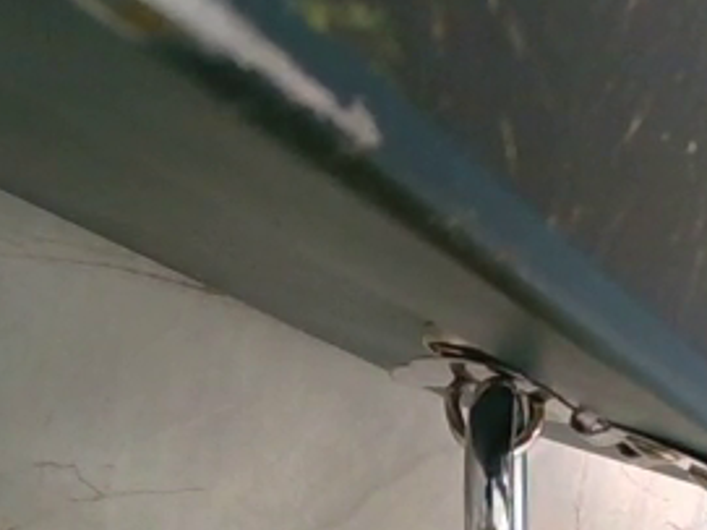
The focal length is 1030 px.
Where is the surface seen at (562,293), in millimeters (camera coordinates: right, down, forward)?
(13, 2, 63)

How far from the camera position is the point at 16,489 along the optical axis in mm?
124

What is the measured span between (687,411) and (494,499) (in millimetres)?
23

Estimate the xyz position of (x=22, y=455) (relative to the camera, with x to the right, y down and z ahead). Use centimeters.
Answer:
(-3.7, 2.2, 12.4)

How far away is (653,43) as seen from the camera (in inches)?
2.51

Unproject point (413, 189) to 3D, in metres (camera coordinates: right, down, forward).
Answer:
(0.003, -0.004, 0.054)

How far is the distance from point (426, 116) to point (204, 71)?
12mm

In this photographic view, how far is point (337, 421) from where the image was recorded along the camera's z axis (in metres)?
0.16

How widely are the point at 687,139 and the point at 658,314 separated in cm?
1.2

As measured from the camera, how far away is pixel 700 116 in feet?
0.23

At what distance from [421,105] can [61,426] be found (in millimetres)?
87

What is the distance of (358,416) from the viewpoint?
165 millimetres

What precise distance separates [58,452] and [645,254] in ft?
0.27

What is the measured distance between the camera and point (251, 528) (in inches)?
6.02

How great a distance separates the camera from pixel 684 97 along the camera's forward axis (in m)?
0.07

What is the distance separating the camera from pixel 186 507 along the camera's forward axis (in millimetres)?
143

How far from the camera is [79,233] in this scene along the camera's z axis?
0.403ft
